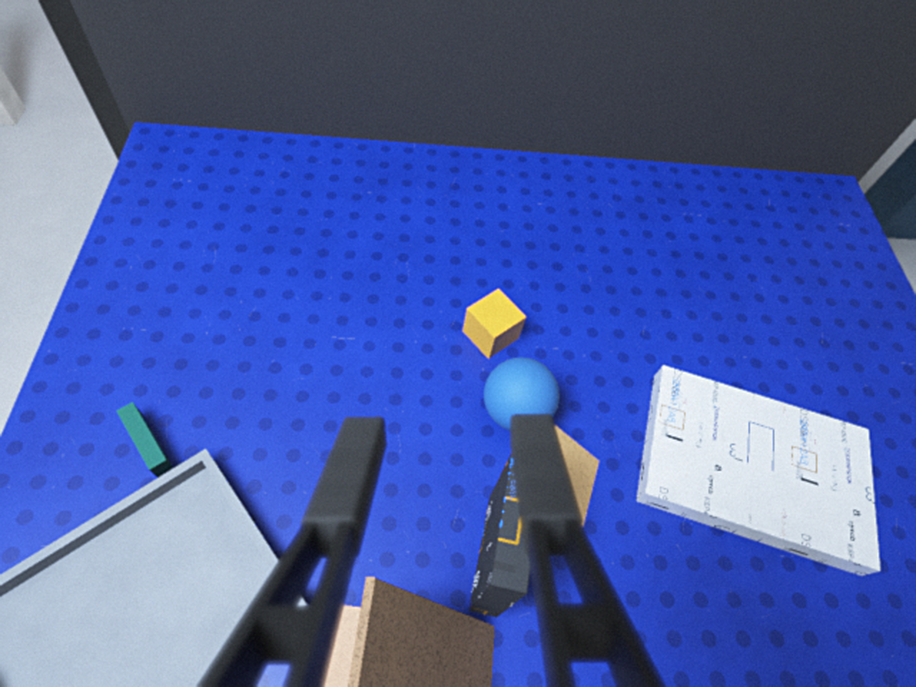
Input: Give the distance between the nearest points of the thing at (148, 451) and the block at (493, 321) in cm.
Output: 28.6 centimetres
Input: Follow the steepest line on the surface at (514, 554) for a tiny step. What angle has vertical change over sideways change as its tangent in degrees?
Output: 0°
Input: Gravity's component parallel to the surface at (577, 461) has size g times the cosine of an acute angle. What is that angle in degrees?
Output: 55°
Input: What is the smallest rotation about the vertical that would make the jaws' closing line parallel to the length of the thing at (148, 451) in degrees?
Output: 52°
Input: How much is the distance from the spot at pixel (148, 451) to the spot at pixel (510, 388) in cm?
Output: 29.8 centimetres
